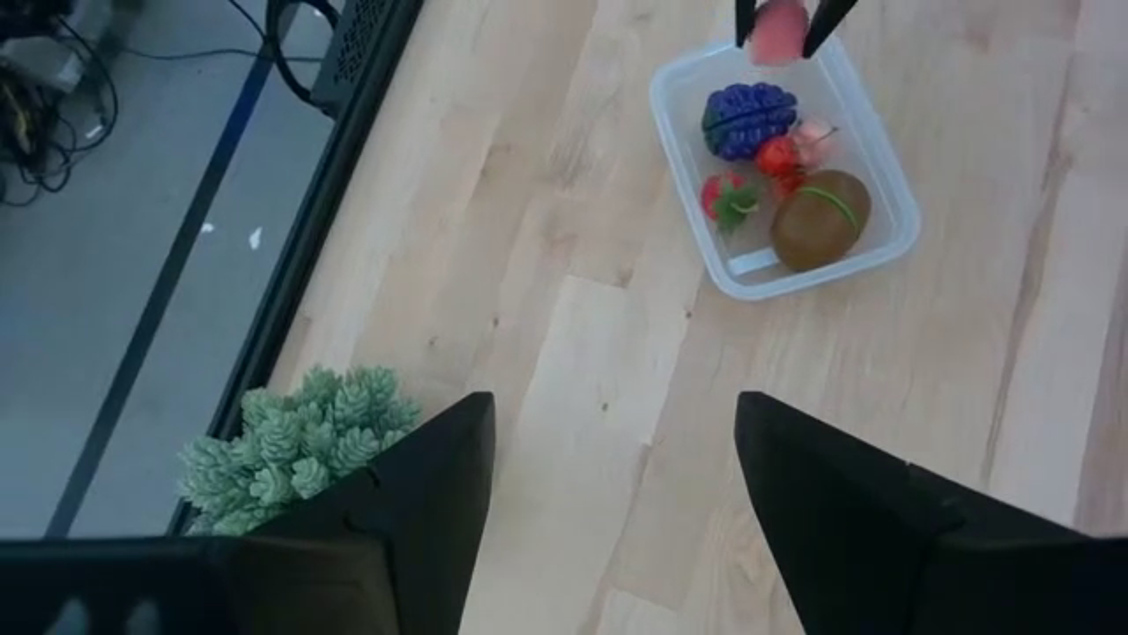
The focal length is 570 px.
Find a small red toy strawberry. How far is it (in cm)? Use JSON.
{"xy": [730, 196], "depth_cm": 37.1}
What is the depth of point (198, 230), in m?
1.60
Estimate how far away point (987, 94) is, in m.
0.38
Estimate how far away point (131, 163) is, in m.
1.71
